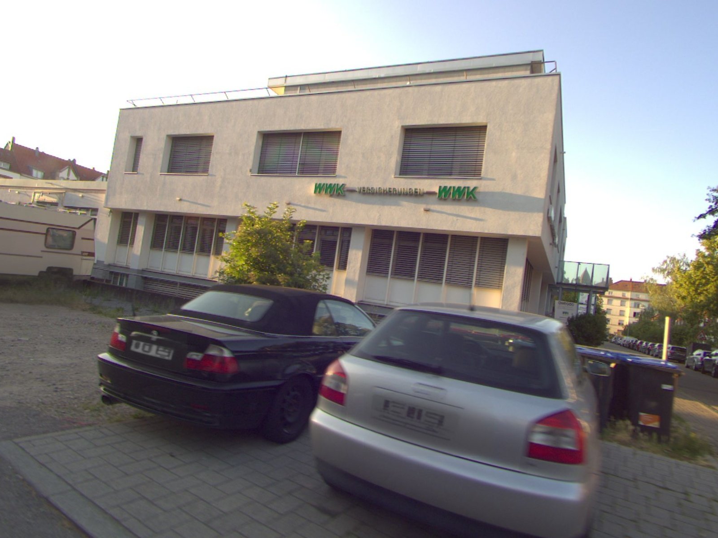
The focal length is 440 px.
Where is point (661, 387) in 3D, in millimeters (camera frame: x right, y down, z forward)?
(3954, 1491, 5701)

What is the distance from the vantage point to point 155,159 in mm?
20560

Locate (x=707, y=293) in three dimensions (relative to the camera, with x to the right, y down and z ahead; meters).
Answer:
(26.31, 1.79, 33.05)

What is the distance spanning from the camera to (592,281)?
25983 mm

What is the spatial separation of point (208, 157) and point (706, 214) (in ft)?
66.2

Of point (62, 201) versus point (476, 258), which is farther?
point (62, 201)

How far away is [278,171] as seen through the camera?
17919 mm

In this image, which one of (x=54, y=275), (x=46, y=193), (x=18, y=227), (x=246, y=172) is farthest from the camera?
(x=46, y=193)

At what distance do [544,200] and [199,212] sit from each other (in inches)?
538

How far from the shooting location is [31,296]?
39.0ft

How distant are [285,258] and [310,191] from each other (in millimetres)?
7210

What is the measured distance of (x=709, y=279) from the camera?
33.5 m

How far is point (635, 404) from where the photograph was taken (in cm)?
585

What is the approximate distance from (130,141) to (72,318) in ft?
44.2

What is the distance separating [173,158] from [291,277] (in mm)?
13976

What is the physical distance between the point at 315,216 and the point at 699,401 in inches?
507

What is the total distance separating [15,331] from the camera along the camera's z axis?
8136 millimetres

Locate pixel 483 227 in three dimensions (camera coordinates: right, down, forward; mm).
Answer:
(3859, -1221, 13694)

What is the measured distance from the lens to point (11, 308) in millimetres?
10881

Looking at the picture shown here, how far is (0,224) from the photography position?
13.4m

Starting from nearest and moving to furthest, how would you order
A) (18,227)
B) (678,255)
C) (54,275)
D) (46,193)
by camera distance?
(54,275), (18,227), (46,193), (678,255)

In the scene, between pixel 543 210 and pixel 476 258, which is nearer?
pixel 543 210
